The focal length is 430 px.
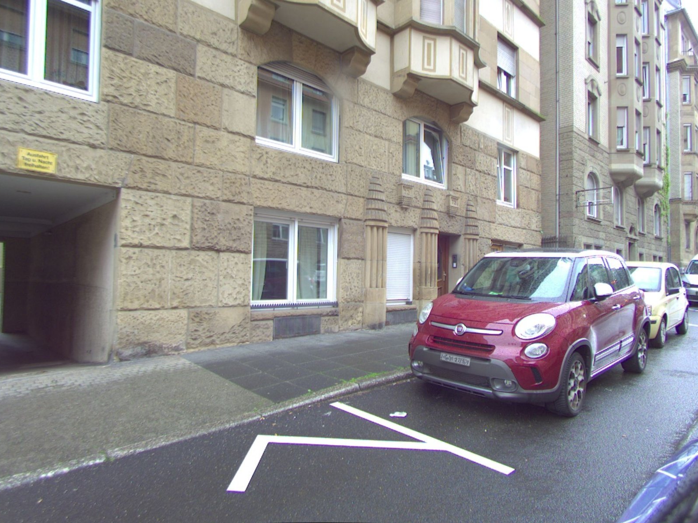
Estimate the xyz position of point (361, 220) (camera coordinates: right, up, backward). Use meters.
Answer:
(0.25, 0.80, -8.88)

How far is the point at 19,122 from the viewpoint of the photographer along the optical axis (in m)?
4.88

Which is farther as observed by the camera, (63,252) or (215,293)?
(63,252)

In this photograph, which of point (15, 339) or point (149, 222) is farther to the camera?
point (15, 339)

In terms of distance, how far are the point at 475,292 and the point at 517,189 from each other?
9863 mm

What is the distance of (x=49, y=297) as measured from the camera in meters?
9.41

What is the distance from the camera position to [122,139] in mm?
5685

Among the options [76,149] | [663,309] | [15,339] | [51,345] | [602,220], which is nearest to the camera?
[76,149]

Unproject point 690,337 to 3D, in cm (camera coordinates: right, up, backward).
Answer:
(706, -152, -944)

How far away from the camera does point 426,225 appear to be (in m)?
10.3

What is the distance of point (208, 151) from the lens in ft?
21.5

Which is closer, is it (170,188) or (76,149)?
(76,149)

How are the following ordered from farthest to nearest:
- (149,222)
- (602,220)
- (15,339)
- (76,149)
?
(602,220), (15,339), (149,222), (76,149)

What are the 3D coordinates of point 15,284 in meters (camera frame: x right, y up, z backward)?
(-9.77, -0.66, -12.10)

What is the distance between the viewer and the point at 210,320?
6567 millimetres

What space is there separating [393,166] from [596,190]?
1106 cm

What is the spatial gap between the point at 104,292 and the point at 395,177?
616cm

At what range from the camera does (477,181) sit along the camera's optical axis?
39.5 feet

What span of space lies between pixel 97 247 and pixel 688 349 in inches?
389

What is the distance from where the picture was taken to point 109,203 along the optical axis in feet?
20.1

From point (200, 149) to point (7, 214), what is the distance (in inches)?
222

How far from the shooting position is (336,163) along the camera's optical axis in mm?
8375

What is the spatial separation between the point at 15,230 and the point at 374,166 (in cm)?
1079
